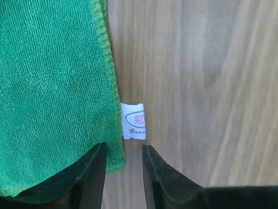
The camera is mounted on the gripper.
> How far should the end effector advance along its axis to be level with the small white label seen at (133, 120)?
12 millimetres
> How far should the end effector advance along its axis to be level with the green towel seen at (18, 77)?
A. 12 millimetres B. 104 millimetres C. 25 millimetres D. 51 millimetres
C
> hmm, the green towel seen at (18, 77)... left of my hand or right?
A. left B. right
A
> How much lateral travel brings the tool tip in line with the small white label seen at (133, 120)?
6 millimetres right
